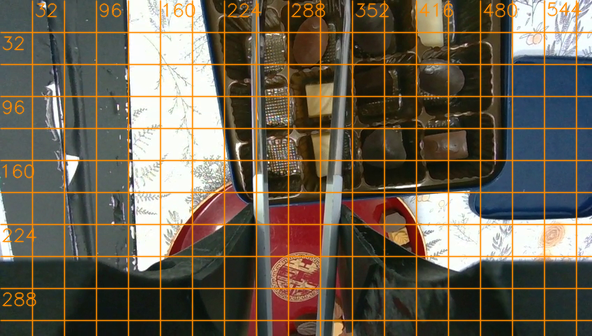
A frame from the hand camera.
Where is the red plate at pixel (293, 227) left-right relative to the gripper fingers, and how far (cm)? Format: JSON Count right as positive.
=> {"right_cm": -0.5}
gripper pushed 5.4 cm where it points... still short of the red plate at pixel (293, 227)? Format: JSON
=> {"answer": true}
